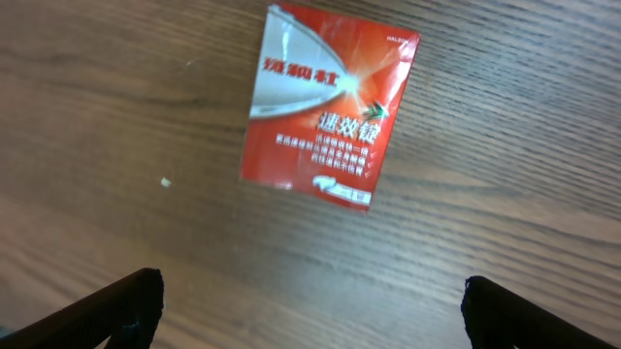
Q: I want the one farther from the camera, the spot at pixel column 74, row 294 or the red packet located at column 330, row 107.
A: The spot at pixel column 74, row 294
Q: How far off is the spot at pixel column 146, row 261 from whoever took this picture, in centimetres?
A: 24.2 cm
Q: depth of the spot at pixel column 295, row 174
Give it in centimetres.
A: 16.4 cm
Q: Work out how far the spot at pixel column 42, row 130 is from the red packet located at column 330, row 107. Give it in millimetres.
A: 221 mm
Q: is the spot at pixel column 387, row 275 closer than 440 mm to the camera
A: Yes
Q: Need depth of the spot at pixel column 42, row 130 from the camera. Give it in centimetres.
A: 22.9 cm
